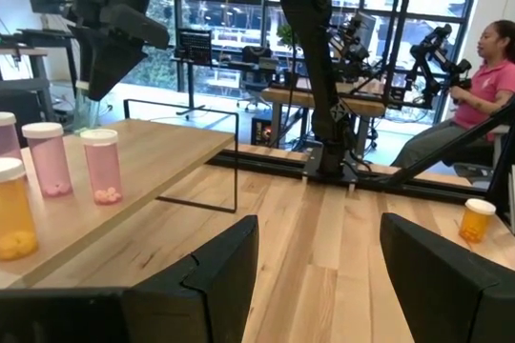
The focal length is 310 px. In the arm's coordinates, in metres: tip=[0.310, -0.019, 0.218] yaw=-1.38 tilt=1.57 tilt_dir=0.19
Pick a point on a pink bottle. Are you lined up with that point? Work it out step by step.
Pink bottle: pixel (43, 133)
Where the gripper would land if lowered vertically: below the image
Error right in the image ≈ -0.214 m
Error up in the image ≈ 0.150 m
Image right, in the arm's axes = (cos(yaw), sin(yaw)) = (cos(-1.38), sin(-1.38)) = (0.190, -0.982)
Image up, in the arm's axes = (-sin(yaw), cos(yaw)) = (0.982, 0.190)
Move = error right · image right + error up · image up = -0.214 · (0.190, -0.982) + 0.150 · (0.982, 0.190) = (0.107, 0.239) m
Goal = tip + move = (0.310, -0.019) + (0.107, 0.239) = (0.417, 0.220) m
Length of the move = √(0.107² + 0.239²) = 0.262 m
Lined up (within 0.02 m)? 0.262 ≥ 0.02, so no
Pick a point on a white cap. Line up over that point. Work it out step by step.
White cap: pixel (3, 168)
Where the gripper would land if lowered vertically: below the image
Error right in the image ≈ -0.180 m
Error up in the image ≈ 0.075 m
Image right, in the arm's axes = (cos(yaw), sin(yaw)) = (cos(-1.38), sin(-1.38)) = (0.190, -0.982)
Image up, in the arm's axes = (-sin(yaw), cos(yaw)) = (0.982, 0.190)
Move = error right · image right + error up · image up = -0.180 · (0.190, -0.982) + 0.075 · (0.982, 0.190) = (0.039, 0.191) m
Goal = tip + move = (0.310, -0.019) + (0.039, 0.191) = (0.349, 0.172) m
Length of the move = √(0.039² + 0.191²) = 0.195 m
Lined up already (within 0.02 m)? 0.195 ≥ 0.02, so no
